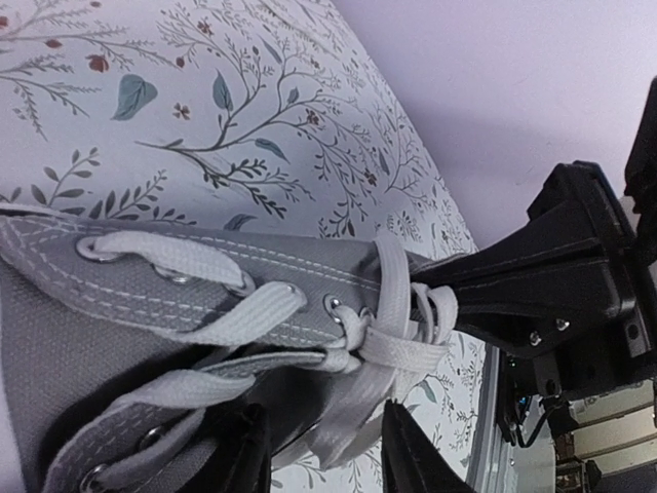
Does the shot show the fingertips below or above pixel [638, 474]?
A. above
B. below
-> A
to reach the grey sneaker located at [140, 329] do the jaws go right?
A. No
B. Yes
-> A
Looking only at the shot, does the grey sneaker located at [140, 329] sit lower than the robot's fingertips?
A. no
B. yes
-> A
